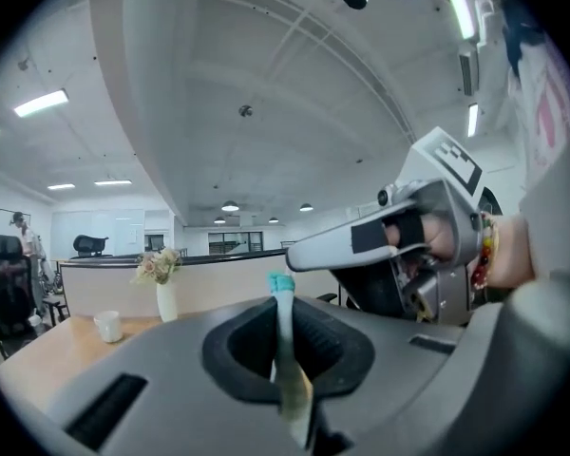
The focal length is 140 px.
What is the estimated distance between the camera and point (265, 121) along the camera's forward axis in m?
2.478

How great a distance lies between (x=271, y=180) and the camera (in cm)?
471.4

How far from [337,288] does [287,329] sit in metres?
1.194

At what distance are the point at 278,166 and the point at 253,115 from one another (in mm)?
1814

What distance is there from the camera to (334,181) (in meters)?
5.028

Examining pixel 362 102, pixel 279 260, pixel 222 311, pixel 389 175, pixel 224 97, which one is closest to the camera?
pixel 222 311

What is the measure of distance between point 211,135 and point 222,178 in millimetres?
1676

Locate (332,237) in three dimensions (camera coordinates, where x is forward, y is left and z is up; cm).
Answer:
(9.1, -3.1, -0.7)

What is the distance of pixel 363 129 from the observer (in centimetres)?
281.5

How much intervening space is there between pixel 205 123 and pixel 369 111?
3393mm

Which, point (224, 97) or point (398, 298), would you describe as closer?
point (398, 298)

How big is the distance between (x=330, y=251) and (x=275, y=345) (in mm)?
82

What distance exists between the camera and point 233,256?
0.710m

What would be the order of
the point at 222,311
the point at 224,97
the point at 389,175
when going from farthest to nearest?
1. the point at 389,175
2. the point at 224,97
3. the point at 222,311

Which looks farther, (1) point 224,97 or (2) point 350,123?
(2) point 350,123

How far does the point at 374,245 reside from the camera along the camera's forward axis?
0.262 feet

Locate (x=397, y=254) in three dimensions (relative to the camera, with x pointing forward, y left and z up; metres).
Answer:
(0.080, -0.074, -0.017)

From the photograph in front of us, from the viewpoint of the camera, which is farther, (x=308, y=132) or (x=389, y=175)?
(x=389, y=175)

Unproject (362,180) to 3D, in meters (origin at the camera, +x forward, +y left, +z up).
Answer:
(4.624, -2.769, 1.671)

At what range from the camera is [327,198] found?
5.652m

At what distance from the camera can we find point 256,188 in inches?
199.24

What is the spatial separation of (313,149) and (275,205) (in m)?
3.122

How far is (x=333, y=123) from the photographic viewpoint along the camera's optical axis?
268.0cm
